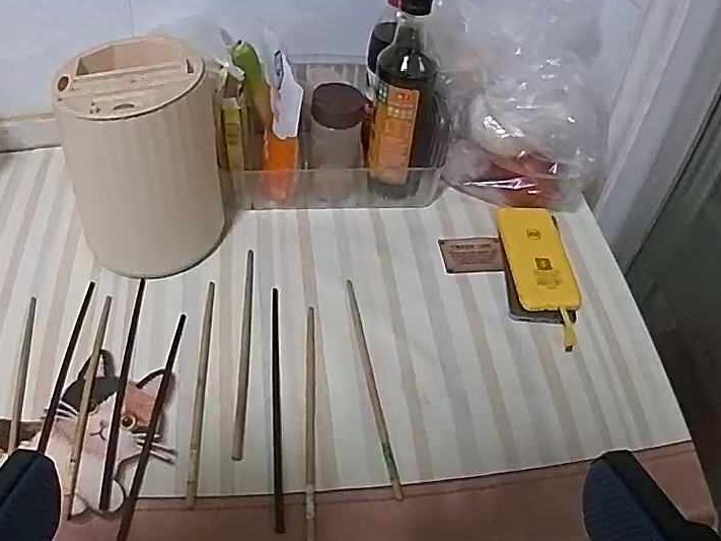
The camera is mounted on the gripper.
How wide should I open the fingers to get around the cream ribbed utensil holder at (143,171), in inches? 5 in
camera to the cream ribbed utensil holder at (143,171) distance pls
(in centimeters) 50 cm
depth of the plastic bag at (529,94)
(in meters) 0.58 m
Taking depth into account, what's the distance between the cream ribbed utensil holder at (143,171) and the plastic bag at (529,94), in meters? 0.37 m
